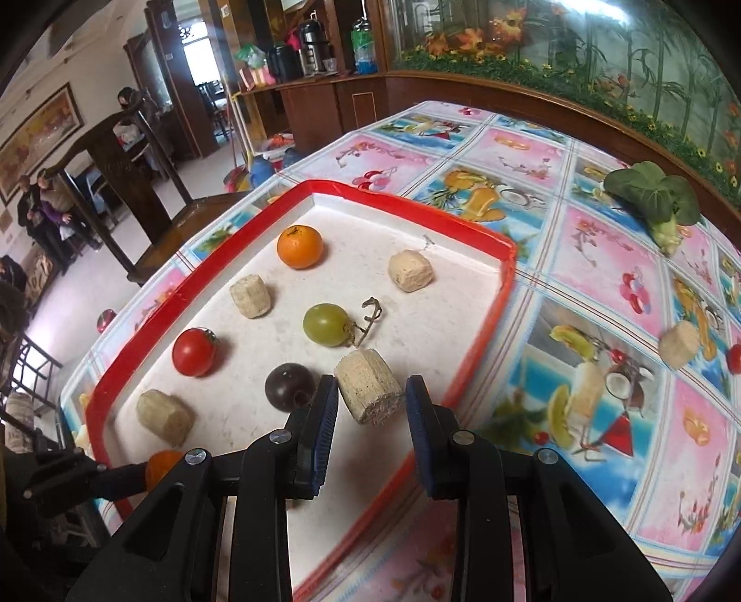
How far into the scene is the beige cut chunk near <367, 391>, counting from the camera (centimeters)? 10.9 cm.
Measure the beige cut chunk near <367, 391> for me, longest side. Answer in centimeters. 3.3 cm.
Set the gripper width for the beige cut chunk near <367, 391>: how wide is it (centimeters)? 2.3 cm.
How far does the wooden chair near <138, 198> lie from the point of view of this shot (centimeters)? 64.5 cm.
